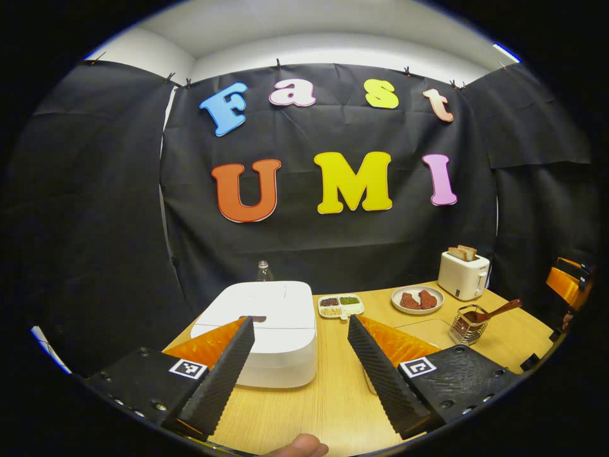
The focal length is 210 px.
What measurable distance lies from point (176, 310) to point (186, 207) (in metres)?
0.586

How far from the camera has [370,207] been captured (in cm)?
84.1

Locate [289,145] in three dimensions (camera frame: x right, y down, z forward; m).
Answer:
(-0.065, -0.403, 0.802)

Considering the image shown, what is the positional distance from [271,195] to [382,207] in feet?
1.584

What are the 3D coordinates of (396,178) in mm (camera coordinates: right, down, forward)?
(407, -255, 815)

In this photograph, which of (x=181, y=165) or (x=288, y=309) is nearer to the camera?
(x=288, y=309)

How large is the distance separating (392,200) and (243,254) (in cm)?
71.3

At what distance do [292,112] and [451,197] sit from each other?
0.857m

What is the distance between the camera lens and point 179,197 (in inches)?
32.10

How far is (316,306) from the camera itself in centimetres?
66.9

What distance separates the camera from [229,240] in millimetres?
851

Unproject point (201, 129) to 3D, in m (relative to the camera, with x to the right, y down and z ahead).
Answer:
(-0.502, -0.547, 0.786)

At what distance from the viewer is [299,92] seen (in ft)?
2.501

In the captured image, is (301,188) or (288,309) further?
(301,188)

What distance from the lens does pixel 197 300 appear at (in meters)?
0.892

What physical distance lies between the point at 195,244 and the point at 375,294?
825mm

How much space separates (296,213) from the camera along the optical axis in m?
0.841

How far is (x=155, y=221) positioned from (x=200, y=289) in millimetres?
441

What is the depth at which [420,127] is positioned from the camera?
75.0 centimetres

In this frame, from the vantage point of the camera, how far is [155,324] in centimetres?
64.4
